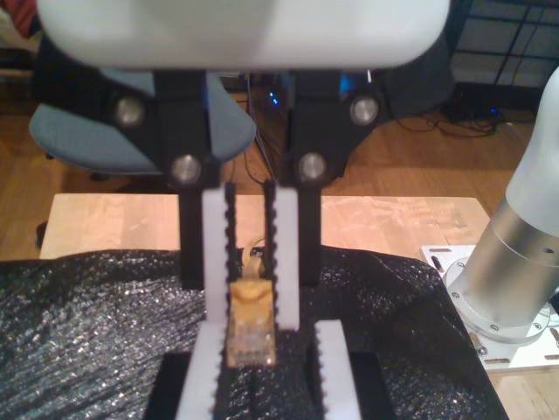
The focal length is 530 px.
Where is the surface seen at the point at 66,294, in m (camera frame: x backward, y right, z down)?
(-0.476, -0.189, 0.071)

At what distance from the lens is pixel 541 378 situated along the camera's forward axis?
584 mm

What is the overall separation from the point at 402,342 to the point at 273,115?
1.70 metres

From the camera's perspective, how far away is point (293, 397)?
17.32 inches

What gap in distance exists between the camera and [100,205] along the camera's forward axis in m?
0.69

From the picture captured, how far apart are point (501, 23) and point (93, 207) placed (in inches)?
96.42

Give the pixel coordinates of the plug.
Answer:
[251, 337]

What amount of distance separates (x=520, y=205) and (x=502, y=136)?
2.29 meters

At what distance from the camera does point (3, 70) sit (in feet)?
7.15

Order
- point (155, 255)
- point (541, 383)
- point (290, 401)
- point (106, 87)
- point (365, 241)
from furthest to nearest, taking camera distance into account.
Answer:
point (365, 241) > point (541, 383) > point (155, 255) > point (290, 401) > point (106, 87)

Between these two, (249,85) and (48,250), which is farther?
(249,85)

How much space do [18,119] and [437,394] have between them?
2.08m

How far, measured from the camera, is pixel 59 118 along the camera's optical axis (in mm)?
1278

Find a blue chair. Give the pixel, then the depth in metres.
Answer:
(96,131), 1.266 metres

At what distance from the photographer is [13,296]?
467 mm

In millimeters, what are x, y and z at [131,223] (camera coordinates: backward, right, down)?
(-674, -188, 12)

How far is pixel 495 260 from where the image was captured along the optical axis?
57.4 centimetres

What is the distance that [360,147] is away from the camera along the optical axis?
2378 mm

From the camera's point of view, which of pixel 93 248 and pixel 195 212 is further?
pixel 93 248
